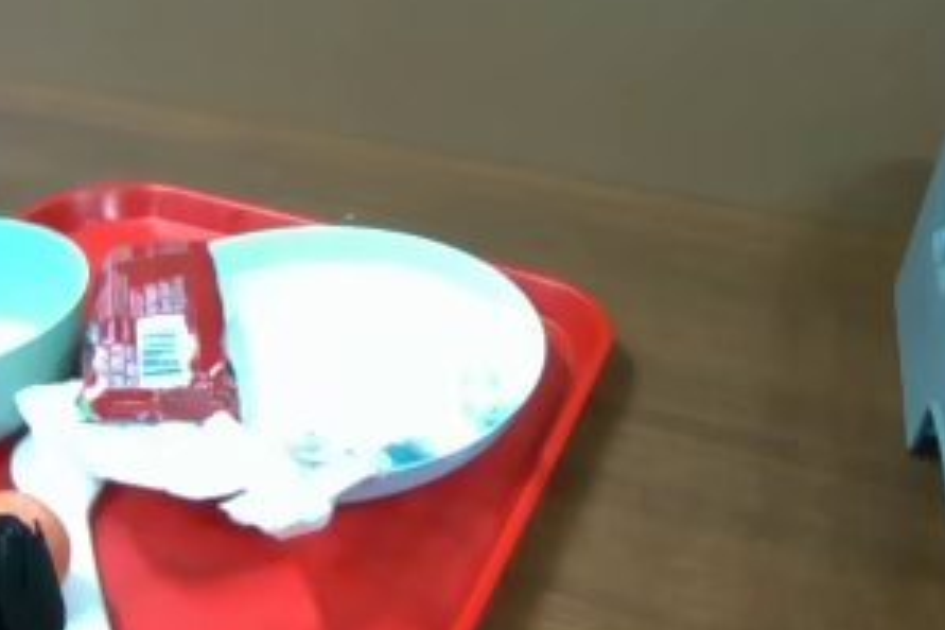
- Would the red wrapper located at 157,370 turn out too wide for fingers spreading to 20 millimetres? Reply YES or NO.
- YES
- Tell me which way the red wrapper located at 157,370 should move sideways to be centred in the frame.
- right
